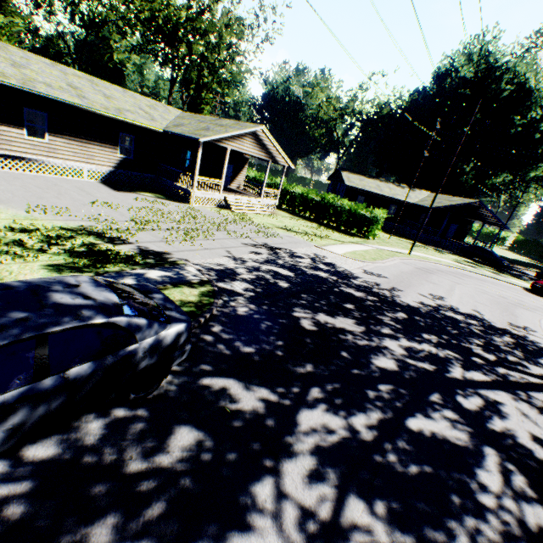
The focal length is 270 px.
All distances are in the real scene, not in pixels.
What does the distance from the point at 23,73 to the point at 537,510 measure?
2530cm

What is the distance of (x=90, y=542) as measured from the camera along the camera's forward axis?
2764mm

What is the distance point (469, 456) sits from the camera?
16.4ft

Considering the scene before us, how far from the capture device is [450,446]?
16.8 feet

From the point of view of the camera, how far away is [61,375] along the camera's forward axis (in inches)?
127

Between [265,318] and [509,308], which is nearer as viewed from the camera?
[265,318]

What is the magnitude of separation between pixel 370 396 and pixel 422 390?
1.66m

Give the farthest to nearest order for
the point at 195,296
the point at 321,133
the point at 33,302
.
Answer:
1. the point at 321,133
2. the point at 195,296
3. the point at 33,302

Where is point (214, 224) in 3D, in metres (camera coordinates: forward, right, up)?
(16.30, -3.44, 2.83)

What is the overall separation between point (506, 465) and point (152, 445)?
247 inches

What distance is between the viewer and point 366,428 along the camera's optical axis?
4.98 m

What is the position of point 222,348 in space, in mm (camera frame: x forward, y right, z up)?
(6047, -1087, -1710)

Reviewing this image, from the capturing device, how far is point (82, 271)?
7.57m

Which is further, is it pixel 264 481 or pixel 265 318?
pixel 265 318

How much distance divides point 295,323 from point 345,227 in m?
21.5

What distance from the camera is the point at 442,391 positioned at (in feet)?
21.8

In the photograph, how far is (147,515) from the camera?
307cm

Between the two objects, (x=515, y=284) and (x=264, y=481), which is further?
(x=515, y=284)

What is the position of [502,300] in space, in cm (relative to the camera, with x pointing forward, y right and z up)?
(1698, 1446, -183)

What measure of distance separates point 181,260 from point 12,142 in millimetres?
13996

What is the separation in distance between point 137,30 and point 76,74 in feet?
108

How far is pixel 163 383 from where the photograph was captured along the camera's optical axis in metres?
4.79

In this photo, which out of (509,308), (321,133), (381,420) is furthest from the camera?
(321,133)
